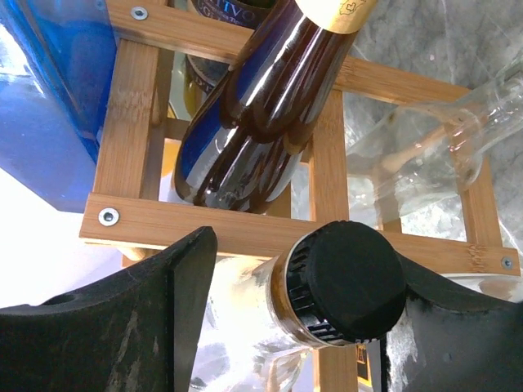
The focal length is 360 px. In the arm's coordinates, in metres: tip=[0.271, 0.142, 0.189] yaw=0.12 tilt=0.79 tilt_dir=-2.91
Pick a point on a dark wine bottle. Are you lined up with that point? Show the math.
Dark wine bottle: at (246, 138)
Going straight down, the gripper lands at: (439, 105)
Error right in the image ≈ -0.054 m
Error up in the image ≈ 0.002 m
Image right, in the arm's axes = (cos(yaw), sin(yaw)) = (cos(0.12), sin(0.12)) = (0.993, 0.120)
Image up, in the arm's axes = (-sin(yaw), cos(yaw)) = (-0.120, 0.993)
Move = error right · image right + error up · image up = -0.054 · (0.993, 0.120) + 0.002 · (-0.120, 0.993) = (-0.054, -0.004) m
Target = tip + move = (0.271, 0.142) + (-0.054, -0.004) = (0.217, 0.138) m
Length of the move = √((-0.054)² + (-0.004)²) = 0.054 m
Lined up (within 0.02 m)? 0.054 ≥ 0.02, so no
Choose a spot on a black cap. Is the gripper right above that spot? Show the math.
Black cap: at (345, 275)
Going straight down, the gripper lands at: (439, 105)
Error right in the image ≈ 0.040 m, ignoring height (the point only appears left of the landing spot because of the viewpoint)
Error up in the image ≈ 0.056 m, ignoring height (the point only appears below the landing spot because of the viewpoint)
Image right, in the arm's axes = (cos(yaw), sin(yaw)) = (cos(0.12), sin(0.12)) = (0.993, 0.120)
Image up, in the arm's axes = (-sin(yaw), cos(yaw)) = (-0.120, 0.993)
Move = error right · image right + error up · image up = 0.040 · (0.993, 0.120) + 0.056 · (-0.120, 0.993) = (0.033, 0.060) m
Target = tip + move = (0.271, 0.142) + (0.033, 0.060) = (0.304, 0.202) m
Length of the move = √(0.033² + 0.060²) = 0.068 m
Lined up (within 0.02 m)? 0.068 ≥ 0.02, so no
